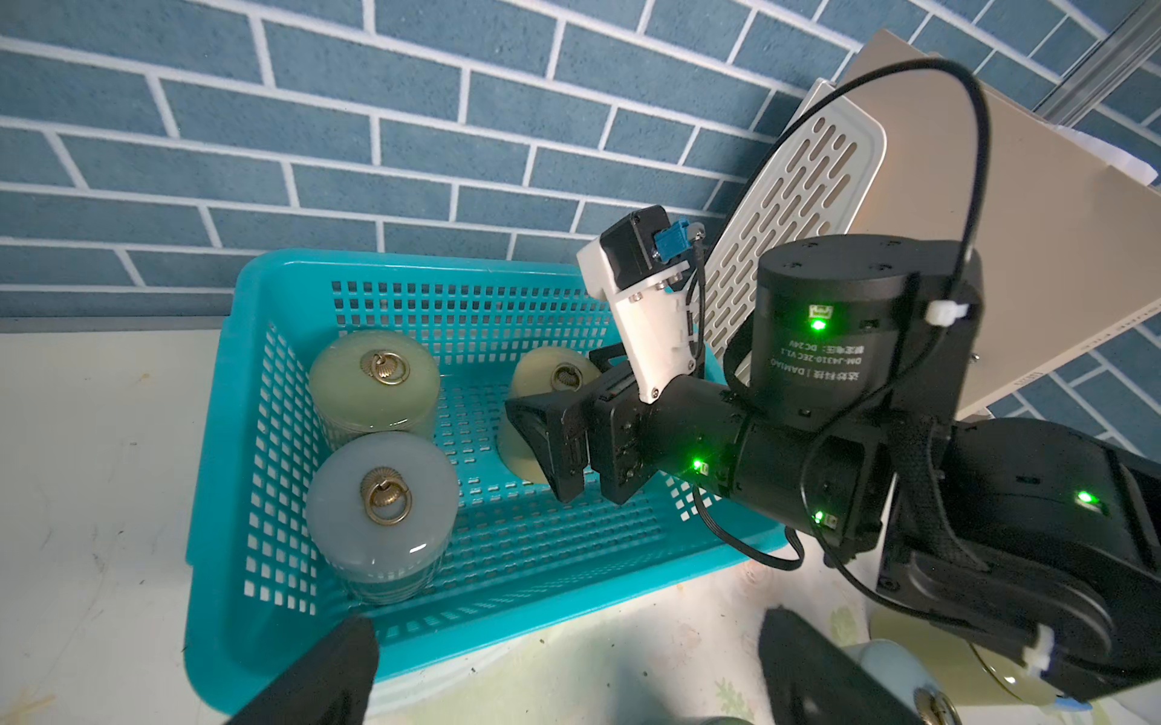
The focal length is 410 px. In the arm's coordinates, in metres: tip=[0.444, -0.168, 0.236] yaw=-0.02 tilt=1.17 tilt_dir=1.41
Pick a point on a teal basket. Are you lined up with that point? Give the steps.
Teal basket: pixel (542, 560)
Where the gripper would land if lowered vertically: (458, 694)
Error right in the image ≈ 0.051 m
Error up in the image ≈ 0.084 m
Image right, in the arm's axes = (cos(yaw), sin(yaw)) = (cos(-0.02), sin(-0.02)) = (1.000, -0.020)
Image up, in the arm's axes = (-sin(yaw), cos(yaw)) = (0.020, 1.000)
Move = error right × image right + error up × image up = 0.051 × (1.000, -0.020) + 0.084 × (0.020, 1.000) = (0.053, 0.083) m
Target = tip + move = (0.444, -0.168) + (0.053, 0.083) = (0.497, -0.085) m
Distance to move = √(0.053² + 0.083²) = 0.098 m
Lined up (within 0.02 m)? 0.098 ≥ 0.02, so no
